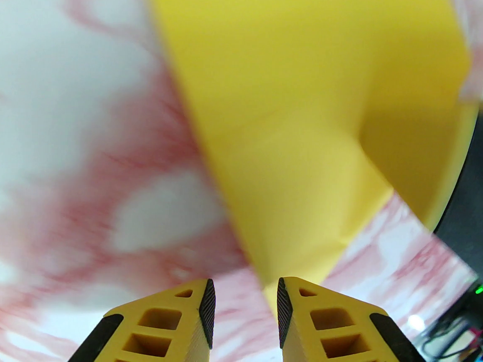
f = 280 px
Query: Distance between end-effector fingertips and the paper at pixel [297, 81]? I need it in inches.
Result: 2.7 in
